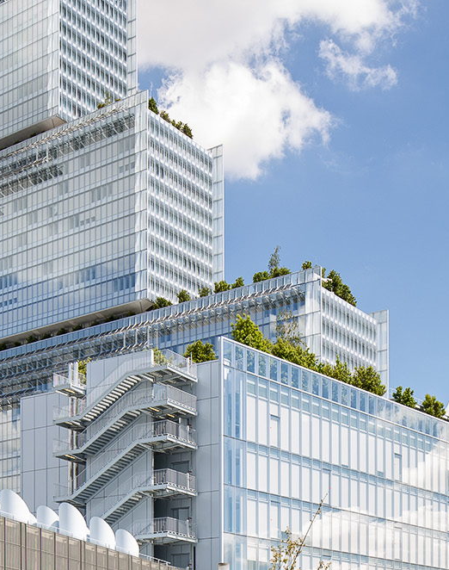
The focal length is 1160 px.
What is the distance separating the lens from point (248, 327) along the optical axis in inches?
3114

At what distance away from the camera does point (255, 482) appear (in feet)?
234

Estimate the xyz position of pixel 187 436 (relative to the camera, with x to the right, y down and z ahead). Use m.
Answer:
(-2.20, 9.18, 70.48)

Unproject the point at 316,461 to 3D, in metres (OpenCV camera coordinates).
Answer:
(6.05, 11.65, 76.66)

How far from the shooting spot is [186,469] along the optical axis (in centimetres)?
7185

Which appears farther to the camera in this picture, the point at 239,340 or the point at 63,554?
the point at 239,340

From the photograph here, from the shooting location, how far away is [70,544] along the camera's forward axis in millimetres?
54301

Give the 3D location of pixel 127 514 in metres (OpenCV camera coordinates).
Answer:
(-6.01, 14.32, 72.62)

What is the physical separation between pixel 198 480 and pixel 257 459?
3.94 m

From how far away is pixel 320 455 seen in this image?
253 ft

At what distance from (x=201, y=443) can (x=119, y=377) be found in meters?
6.95

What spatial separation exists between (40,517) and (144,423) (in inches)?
625

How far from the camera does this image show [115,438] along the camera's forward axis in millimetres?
74839

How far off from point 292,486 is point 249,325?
1150cm

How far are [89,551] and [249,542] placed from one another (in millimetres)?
16324

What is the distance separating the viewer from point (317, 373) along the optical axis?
77.9 meters

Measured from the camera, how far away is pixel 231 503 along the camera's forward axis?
228 feet

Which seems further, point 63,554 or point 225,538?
point 225,538

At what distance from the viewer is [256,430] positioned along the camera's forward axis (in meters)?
71.9

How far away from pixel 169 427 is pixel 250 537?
8330 mm

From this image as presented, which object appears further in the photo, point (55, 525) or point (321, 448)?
point (321, 448)
